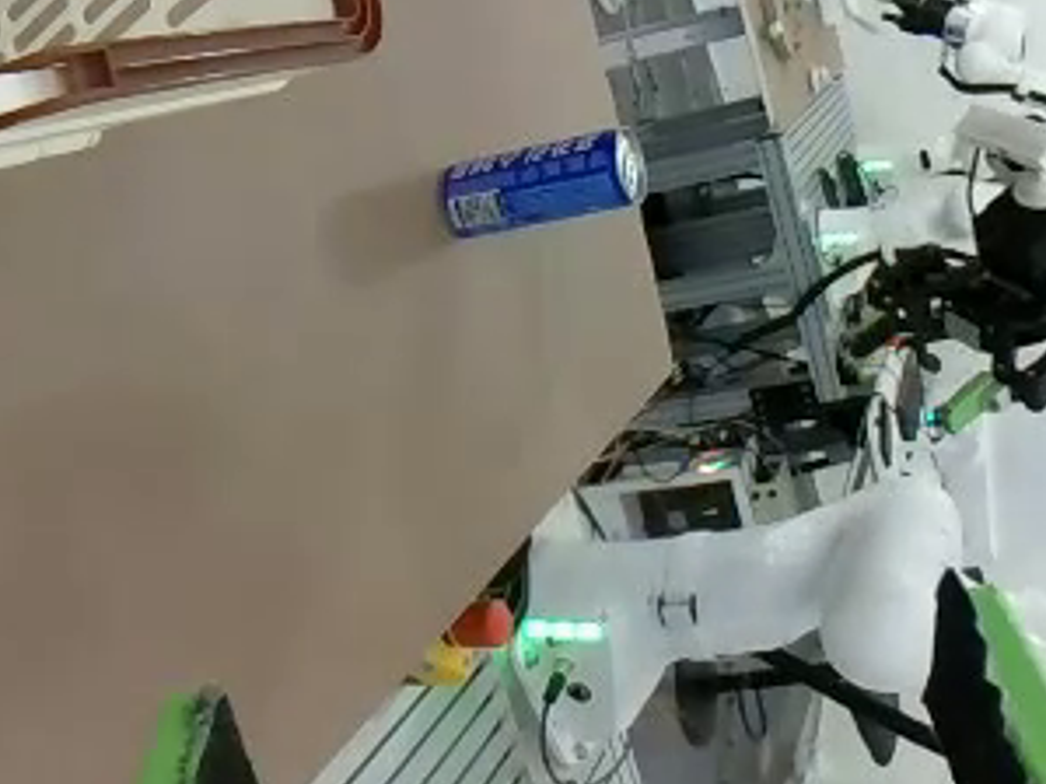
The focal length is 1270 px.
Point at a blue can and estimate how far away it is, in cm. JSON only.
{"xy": [578, 176], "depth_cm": 81.8}
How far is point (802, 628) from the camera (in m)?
1.060
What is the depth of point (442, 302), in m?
0.834
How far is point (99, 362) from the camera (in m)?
0.541
